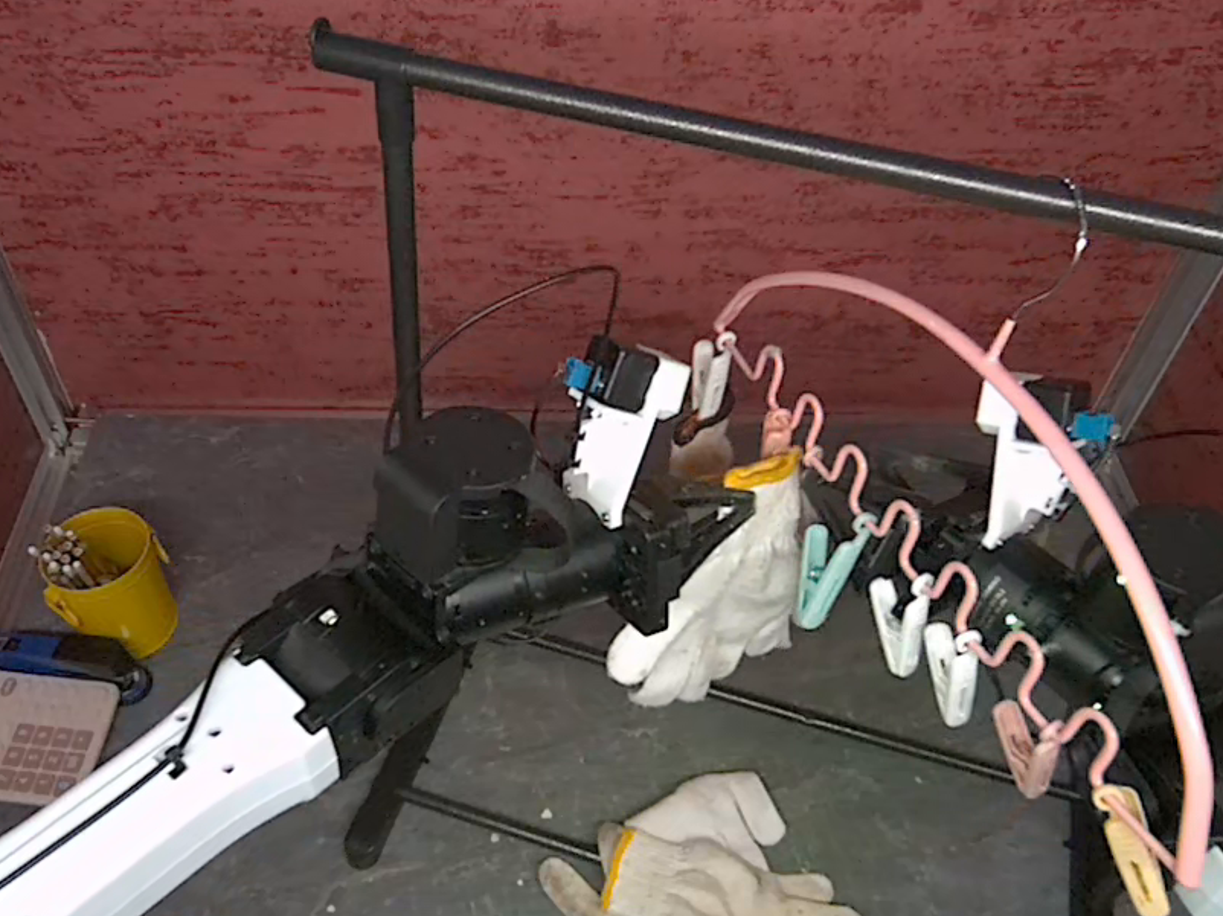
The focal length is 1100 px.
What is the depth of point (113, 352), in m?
1.20
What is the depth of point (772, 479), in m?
0.65
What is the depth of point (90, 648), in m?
0.98
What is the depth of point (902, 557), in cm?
58.4
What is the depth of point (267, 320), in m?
1.16
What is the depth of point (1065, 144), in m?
1.00
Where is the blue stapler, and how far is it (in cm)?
(77, 656), 97.7 cm
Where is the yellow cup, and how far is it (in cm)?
(101, 569), 94.4 cm
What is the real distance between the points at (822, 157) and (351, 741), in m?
0.34
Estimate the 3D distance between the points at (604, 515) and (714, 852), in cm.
43.1
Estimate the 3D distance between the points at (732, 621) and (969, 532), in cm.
17.9
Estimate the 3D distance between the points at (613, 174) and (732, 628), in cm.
48.8
